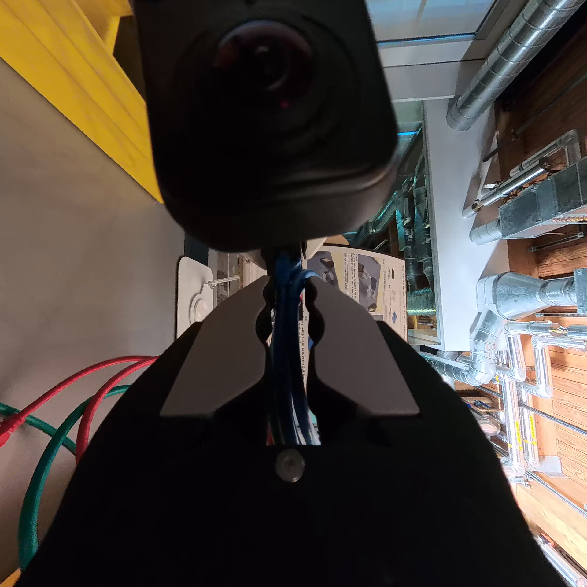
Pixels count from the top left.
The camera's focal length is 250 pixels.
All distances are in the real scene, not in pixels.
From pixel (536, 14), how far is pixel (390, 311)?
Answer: about 2.88 m
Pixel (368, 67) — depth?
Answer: about 0.04 m
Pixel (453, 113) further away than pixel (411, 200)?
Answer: no
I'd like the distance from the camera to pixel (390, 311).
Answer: about 0.59 m
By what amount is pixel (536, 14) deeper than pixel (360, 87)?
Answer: about 1.77 m
